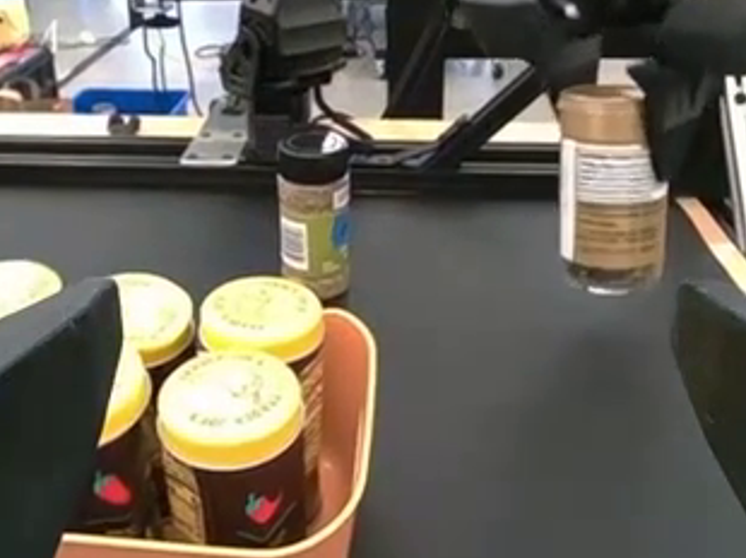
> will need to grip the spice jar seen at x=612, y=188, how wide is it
5.8 centimetres
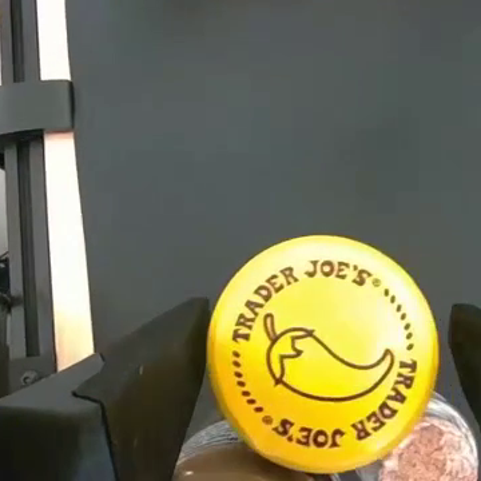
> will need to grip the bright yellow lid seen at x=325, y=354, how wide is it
4.7 centimetres
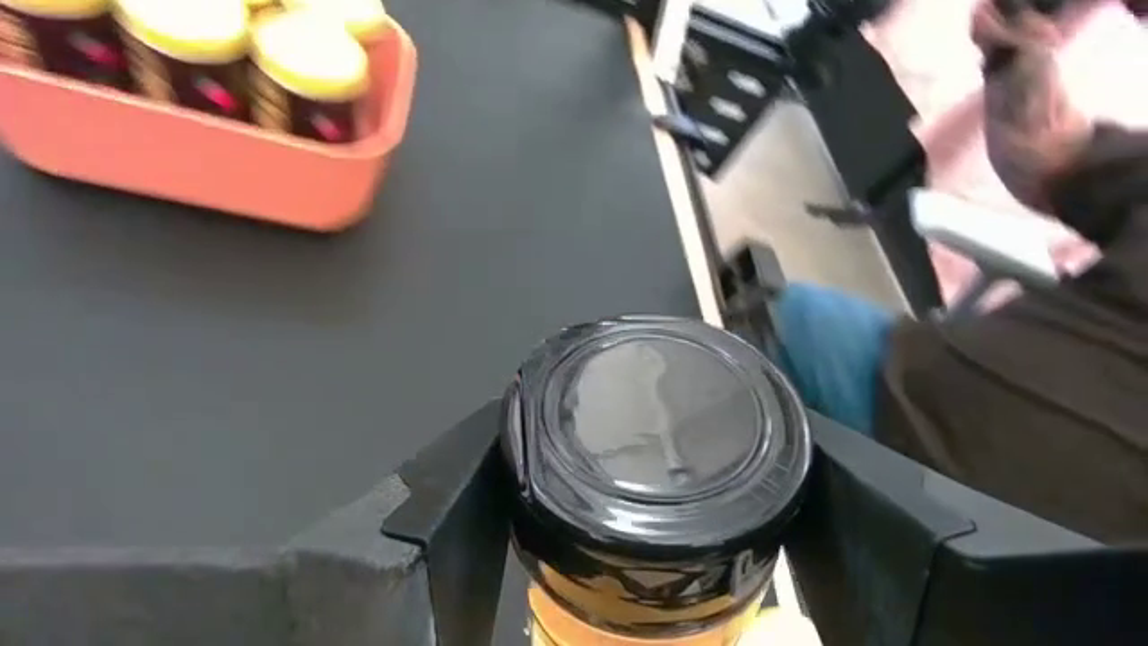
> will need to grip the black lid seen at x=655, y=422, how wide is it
4.1 centimetres
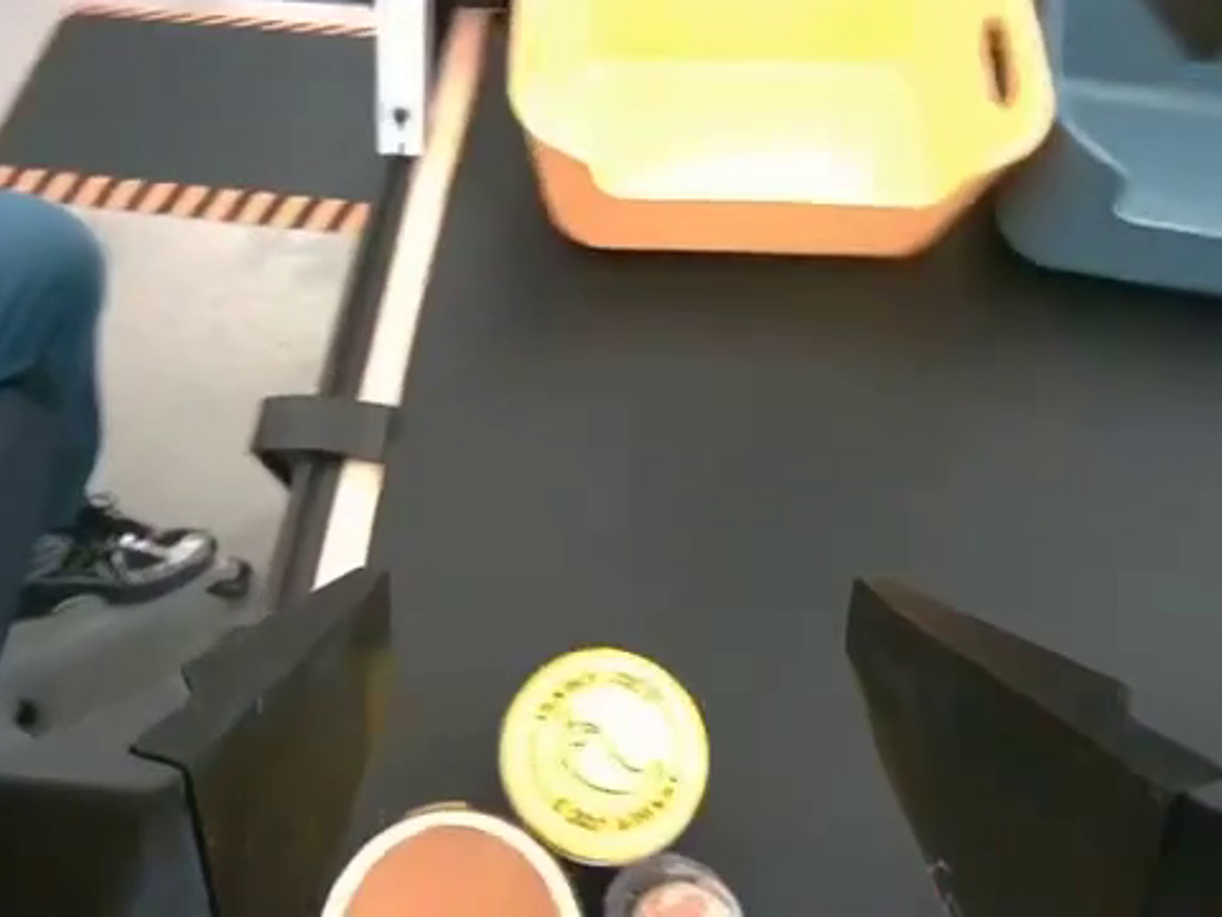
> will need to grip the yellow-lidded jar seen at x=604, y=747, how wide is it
4.9 centimetres
